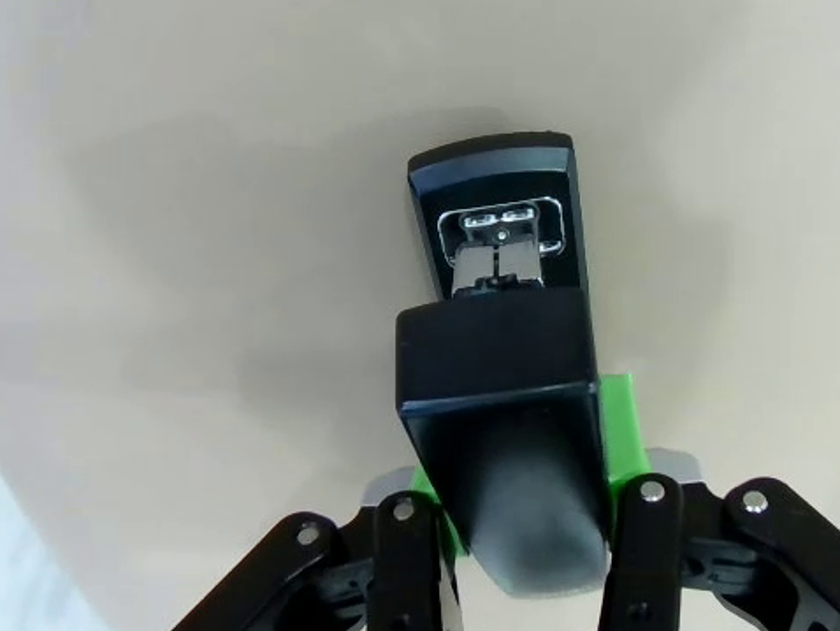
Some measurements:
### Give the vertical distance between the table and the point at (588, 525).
6 cm

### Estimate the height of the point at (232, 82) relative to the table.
0 cm

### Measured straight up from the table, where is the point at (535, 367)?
6 cm

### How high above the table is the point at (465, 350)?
5 cm

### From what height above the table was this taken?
13 cm

